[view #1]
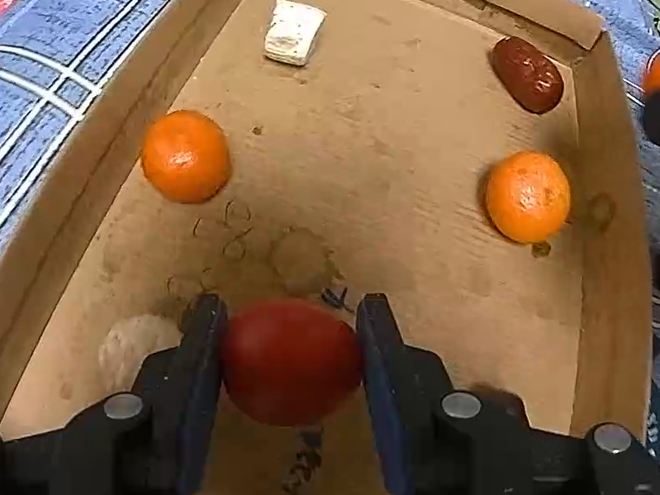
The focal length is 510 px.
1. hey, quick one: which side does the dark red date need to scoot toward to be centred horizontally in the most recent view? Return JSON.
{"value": "left"}
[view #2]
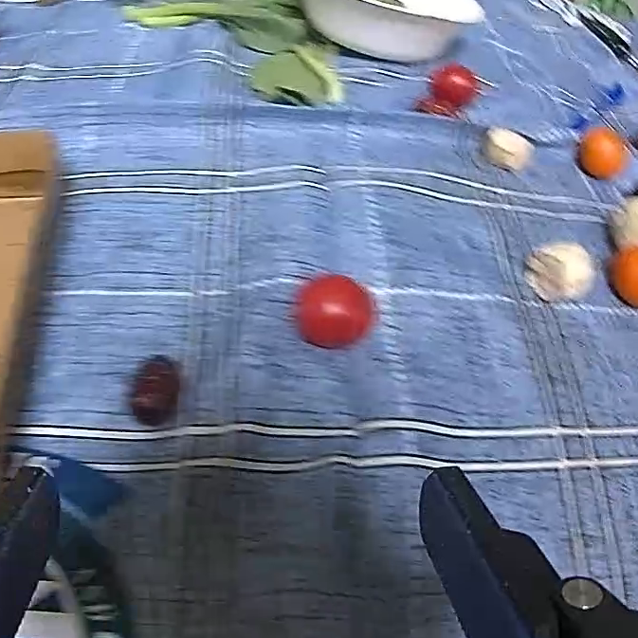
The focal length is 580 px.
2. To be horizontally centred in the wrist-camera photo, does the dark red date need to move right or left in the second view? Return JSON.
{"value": "right"}
